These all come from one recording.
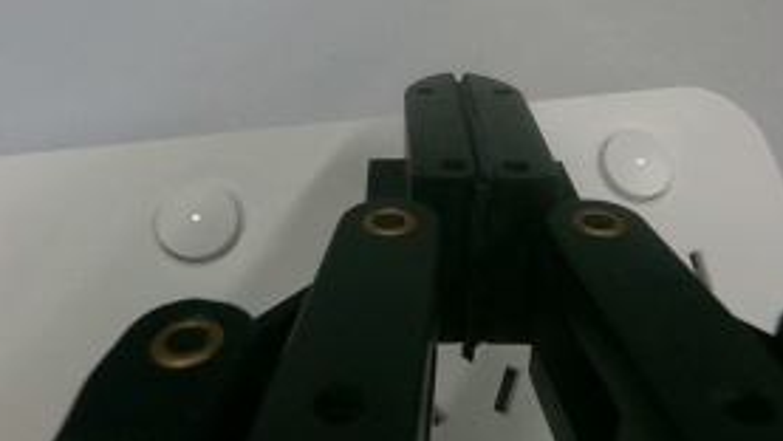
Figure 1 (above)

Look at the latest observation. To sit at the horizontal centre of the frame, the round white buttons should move right.
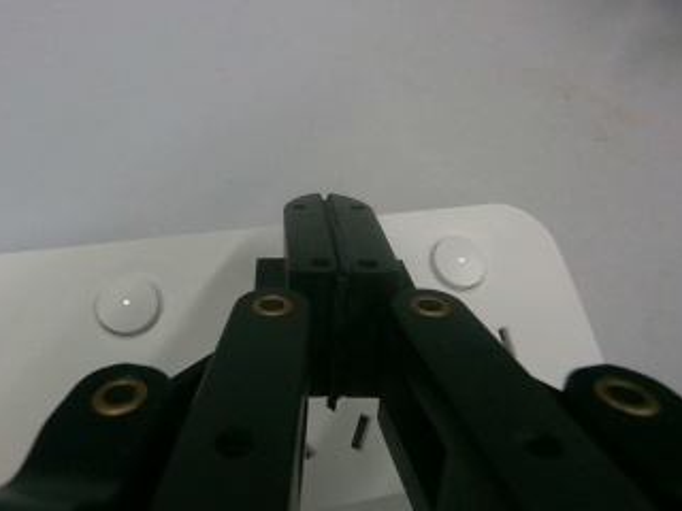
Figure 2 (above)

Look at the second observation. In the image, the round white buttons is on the left.
